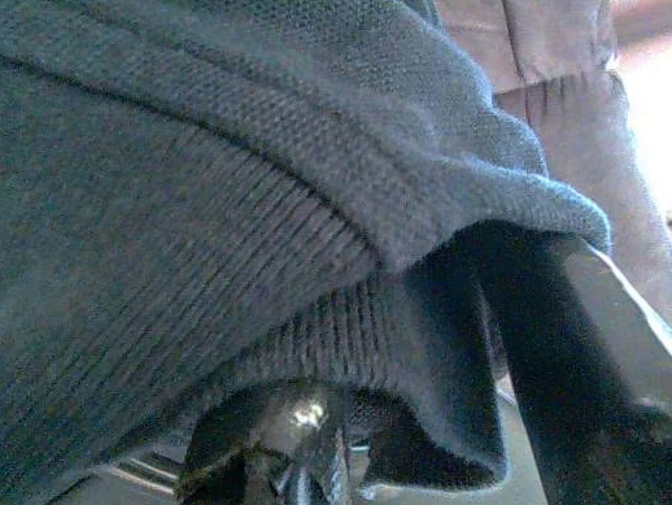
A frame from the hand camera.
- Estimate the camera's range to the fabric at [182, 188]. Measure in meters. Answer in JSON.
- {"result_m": 0.058}
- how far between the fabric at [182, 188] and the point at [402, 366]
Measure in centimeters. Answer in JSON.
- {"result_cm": 3.4}
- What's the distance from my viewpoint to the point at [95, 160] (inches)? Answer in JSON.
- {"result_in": 2.4}
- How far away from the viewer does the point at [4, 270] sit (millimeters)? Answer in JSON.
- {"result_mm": 64}
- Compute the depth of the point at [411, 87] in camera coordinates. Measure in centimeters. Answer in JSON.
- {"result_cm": 8.5}
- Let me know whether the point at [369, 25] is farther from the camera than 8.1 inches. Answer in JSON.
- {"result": false}
